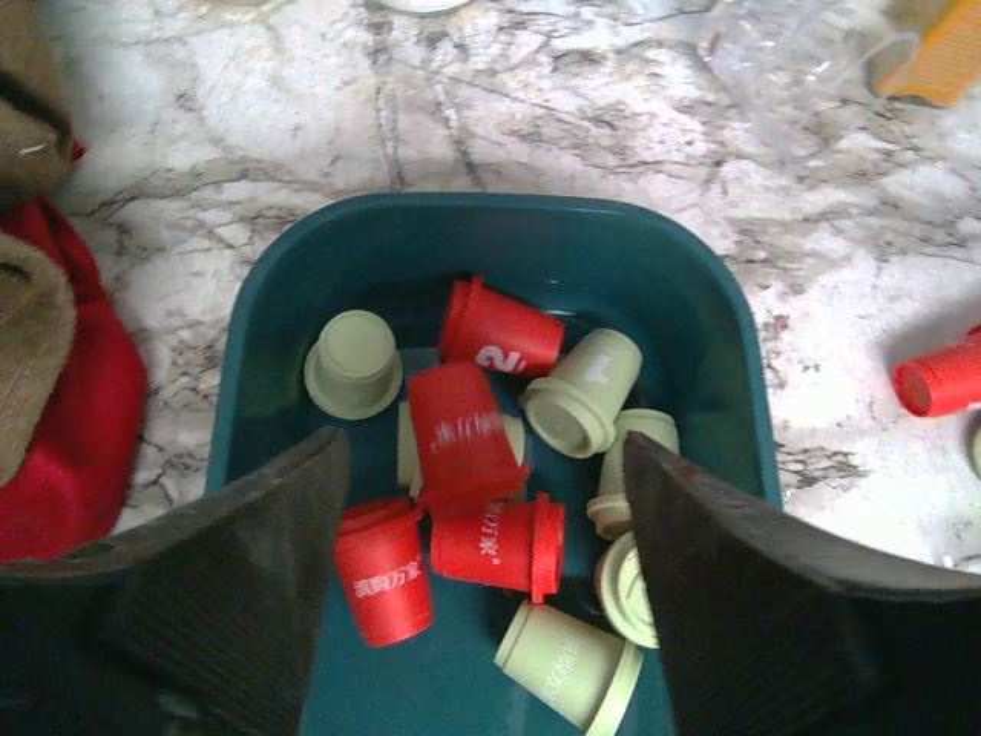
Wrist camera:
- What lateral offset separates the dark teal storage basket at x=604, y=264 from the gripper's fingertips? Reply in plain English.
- About 4.8 centimetres to the right, I think.
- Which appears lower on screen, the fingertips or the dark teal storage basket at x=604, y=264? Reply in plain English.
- In the picture, the fingertips appear lower than the dark teal storage basket at x=604, y=264.
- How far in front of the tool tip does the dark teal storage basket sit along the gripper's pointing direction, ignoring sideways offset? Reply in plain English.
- Around 8.9 centimetres to go.
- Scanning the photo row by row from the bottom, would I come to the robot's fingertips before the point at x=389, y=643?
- No.
